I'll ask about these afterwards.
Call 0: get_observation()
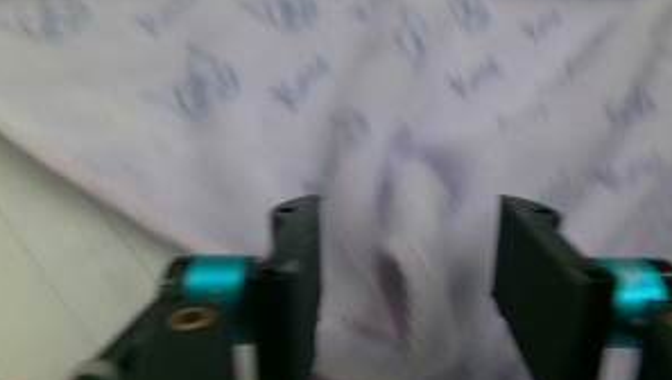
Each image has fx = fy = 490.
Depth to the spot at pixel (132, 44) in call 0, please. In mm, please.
154
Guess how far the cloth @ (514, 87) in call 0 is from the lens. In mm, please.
174
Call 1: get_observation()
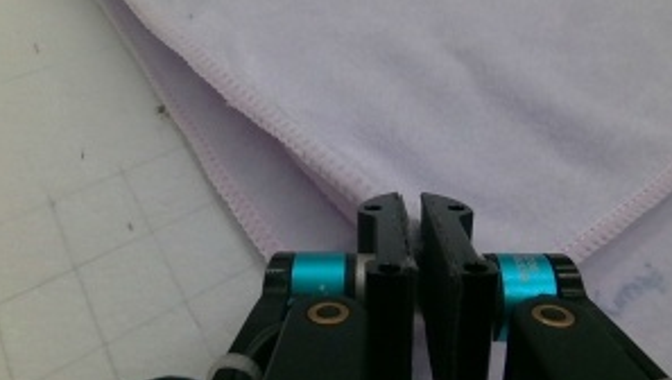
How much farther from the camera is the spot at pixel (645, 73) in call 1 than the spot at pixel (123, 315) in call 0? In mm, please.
57
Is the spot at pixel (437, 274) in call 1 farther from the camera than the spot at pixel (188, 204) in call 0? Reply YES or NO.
NO
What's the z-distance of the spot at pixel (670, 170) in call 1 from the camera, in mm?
151
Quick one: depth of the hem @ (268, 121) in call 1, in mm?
147
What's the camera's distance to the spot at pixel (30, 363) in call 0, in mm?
113
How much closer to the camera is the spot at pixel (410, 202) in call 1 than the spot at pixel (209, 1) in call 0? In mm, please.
42
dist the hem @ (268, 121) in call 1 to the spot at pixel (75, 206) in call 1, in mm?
59
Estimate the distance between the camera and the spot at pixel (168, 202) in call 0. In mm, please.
123
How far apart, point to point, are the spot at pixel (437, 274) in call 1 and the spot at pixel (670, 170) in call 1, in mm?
113
